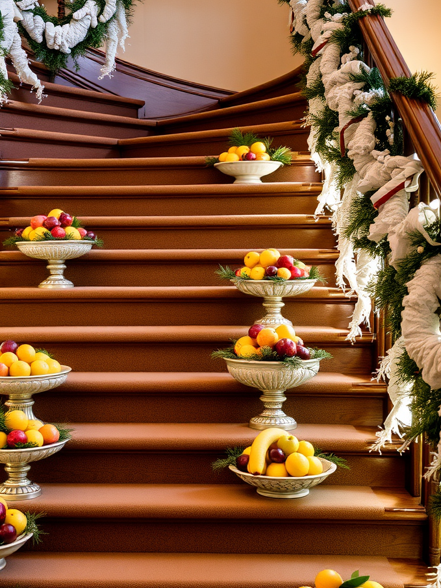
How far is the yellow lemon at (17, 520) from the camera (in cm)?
197.9
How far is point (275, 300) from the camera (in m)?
2.613
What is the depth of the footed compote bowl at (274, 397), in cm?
234.2
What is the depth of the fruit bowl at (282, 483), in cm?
212.7
